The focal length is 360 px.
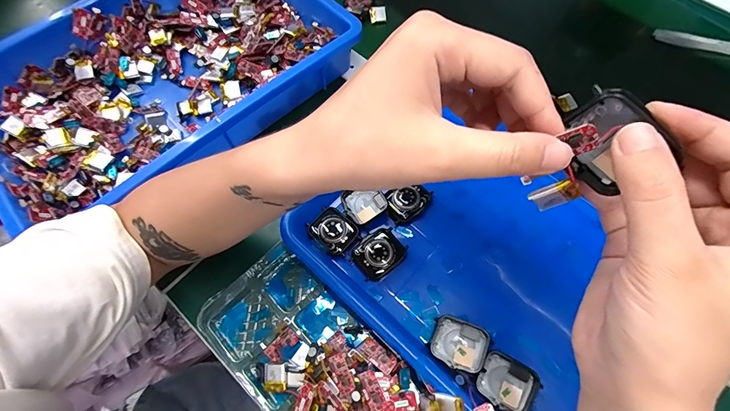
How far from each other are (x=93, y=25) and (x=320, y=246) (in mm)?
380

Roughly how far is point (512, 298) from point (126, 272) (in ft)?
0.98

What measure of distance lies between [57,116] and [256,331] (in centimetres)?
32.8

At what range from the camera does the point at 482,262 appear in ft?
1.07

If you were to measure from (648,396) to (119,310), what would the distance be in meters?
0.30

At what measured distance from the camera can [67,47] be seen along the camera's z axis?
41.0cm

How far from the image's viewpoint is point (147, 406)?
40.3 centimetres

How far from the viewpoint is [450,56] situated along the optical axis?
13.9cm

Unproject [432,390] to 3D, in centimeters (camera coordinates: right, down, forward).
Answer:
(4.9, 13.5, 26.5)

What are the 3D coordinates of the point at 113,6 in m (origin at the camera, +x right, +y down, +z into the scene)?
(-0.306, -0.242, 0.443)

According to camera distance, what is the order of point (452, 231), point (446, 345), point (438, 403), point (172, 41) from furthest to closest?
point (172, 41)
point (452, 231)
point (446, 345)
point (438, 403)

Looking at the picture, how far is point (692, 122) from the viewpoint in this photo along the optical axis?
140 millimetres

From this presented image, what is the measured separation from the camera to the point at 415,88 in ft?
0.46

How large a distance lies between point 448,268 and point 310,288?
0.13m

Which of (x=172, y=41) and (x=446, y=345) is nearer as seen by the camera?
(x=446, y=345)

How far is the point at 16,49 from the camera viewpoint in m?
0.40

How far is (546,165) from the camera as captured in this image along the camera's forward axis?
14.9 centimetres

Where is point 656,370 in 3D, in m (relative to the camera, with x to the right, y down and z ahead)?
(0.108, 0.061, 0.135)

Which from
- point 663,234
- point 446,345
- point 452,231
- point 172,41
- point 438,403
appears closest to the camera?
point 663,234

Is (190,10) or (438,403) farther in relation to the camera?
(190,10)

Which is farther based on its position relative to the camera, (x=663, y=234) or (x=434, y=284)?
(x=434, y=284)

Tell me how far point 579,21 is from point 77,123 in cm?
108.8

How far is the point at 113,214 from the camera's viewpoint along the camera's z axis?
26.6cm
